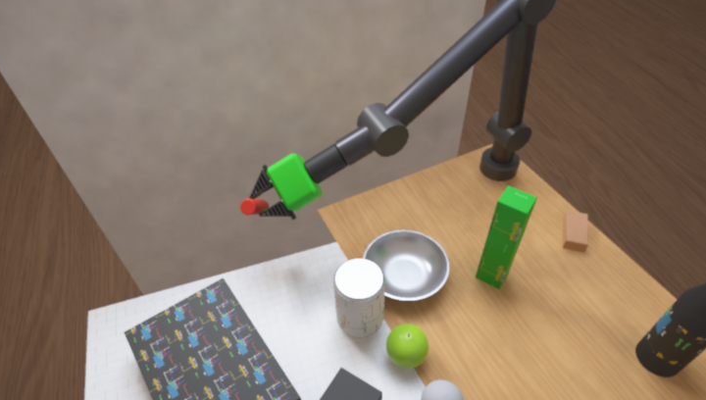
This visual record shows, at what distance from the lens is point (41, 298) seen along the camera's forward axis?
1.738 metres

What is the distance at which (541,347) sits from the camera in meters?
0.713

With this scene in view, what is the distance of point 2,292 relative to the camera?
175.9cm

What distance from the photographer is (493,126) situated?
899 mm

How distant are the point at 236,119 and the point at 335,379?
52.6 centimetres

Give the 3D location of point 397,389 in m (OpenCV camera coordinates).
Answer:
(0.063, 0.269, 0.674)

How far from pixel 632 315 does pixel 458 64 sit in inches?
18.58

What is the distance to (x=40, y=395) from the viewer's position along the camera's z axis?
1488 millimetres

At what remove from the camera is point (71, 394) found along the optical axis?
1.489 m

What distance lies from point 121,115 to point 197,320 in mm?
393

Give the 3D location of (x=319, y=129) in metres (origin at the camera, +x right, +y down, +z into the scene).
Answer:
(-0.070, -0.145, 0.994)

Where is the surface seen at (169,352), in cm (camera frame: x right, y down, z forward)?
(-25.5, 21.2, 65.4)

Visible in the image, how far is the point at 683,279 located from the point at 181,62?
182.5 cm

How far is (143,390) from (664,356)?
28.62 inches

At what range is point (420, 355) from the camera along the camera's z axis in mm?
662

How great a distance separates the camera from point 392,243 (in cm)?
83.2

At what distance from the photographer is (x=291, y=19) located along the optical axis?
31.98 inches
